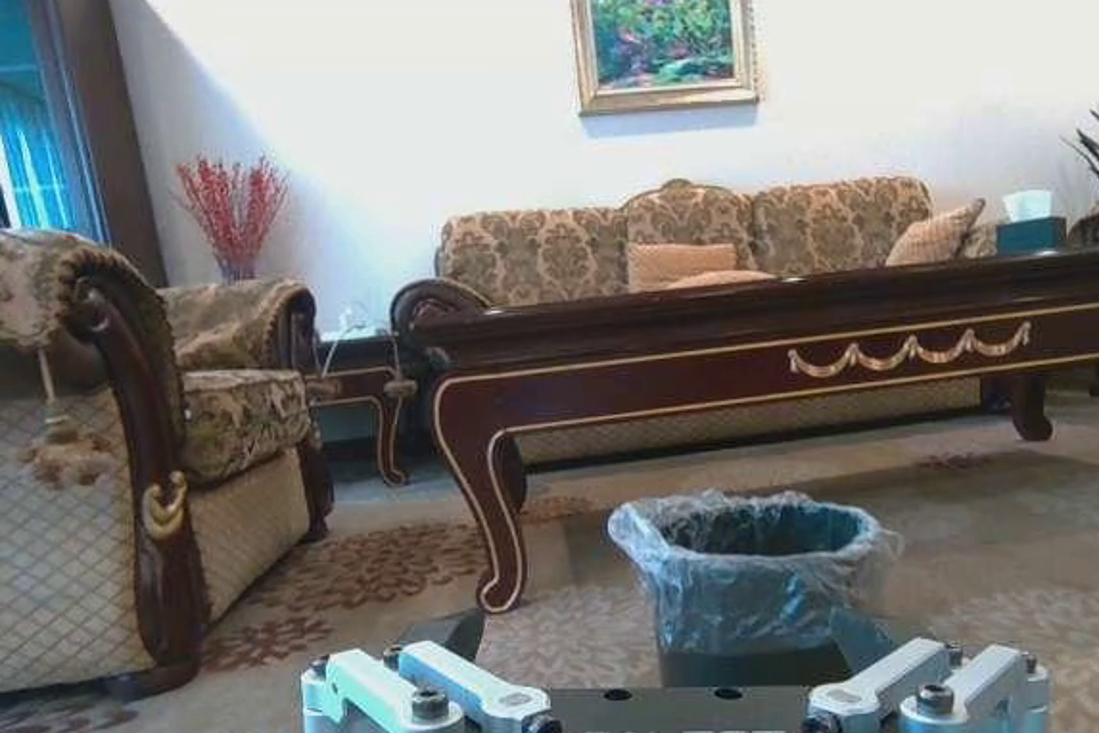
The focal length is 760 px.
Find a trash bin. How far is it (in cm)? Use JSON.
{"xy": [743, 574], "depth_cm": 62.5}
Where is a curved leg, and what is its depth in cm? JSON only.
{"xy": [1028, 419], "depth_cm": 217.4}
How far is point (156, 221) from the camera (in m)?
3.091
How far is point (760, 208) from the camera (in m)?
3.139
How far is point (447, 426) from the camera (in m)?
1.252
